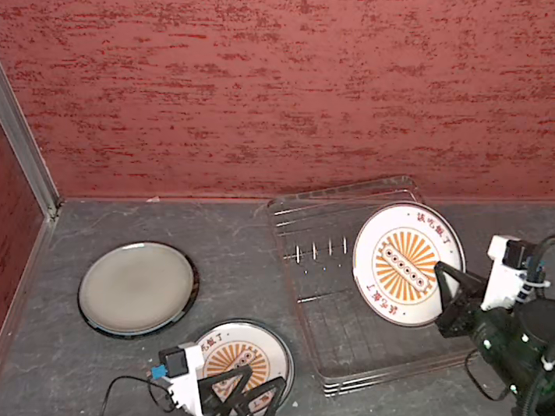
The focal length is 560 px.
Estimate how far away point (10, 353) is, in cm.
102.5
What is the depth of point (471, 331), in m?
0.701
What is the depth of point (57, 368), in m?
0.985
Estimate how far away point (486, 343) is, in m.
0.680
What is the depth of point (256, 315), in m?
1.058
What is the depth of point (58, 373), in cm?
97.5
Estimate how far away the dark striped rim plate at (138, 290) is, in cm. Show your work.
Edges: (77, 290), (199, 290)
True size ~ 22.3 cm
Size in pixels = 199 - 77 = 122 px
Distance = focal length * true size / size in pixels = 560 * 22.3 / 122 = 102.4 cm
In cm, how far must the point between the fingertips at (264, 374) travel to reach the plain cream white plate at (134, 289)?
41.2
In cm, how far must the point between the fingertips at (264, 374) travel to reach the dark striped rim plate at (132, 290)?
41.2
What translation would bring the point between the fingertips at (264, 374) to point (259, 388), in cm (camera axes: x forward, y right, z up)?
-6.5, -0.2, -0.3
